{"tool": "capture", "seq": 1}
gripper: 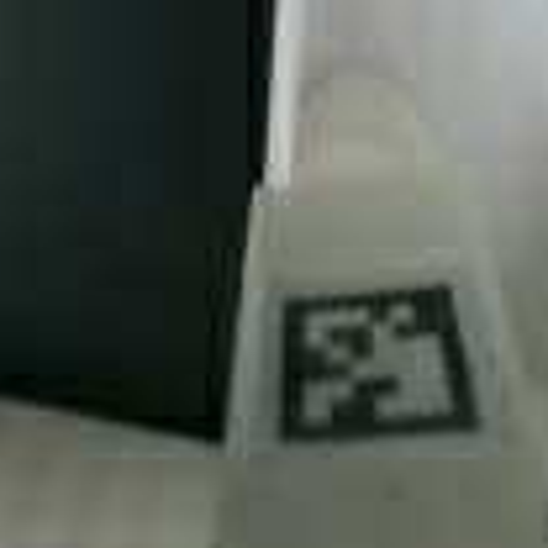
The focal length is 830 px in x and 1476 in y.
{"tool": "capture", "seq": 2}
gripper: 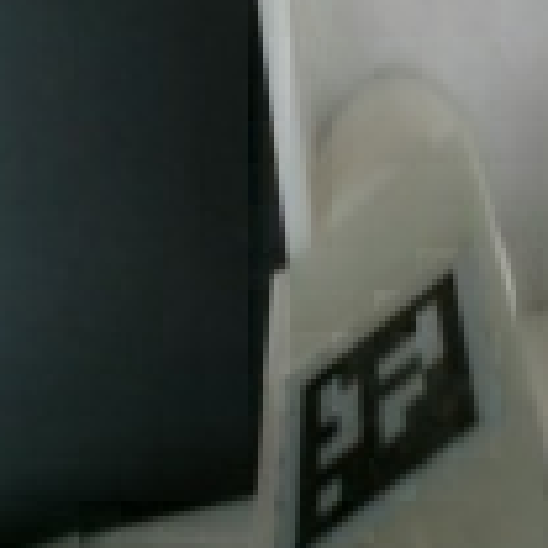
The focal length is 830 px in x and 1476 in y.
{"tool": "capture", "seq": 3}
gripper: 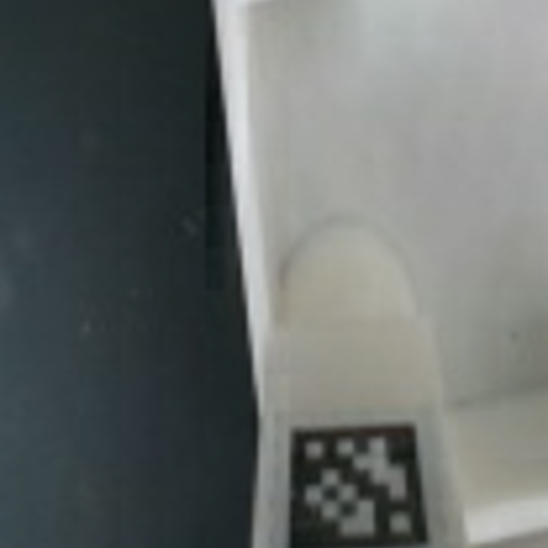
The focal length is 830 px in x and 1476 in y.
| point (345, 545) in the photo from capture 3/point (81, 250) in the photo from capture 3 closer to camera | Point (345, 545) in the photo from capture 3. |
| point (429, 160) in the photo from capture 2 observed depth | 12.0 centimeters. |
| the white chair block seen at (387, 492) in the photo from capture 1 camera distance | 7.6 centimeters. |
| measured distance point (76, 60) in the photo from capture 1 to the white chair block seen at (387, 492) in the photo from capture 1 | 9.2 centimeters. |
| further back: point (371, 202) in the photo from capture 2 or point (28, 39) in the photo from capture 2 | Point (28, 39) in the photo from capture 2. |
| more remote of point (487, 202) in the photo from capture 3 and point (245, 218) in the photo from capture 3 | Point (487, 202) in the photo from capture 3. |
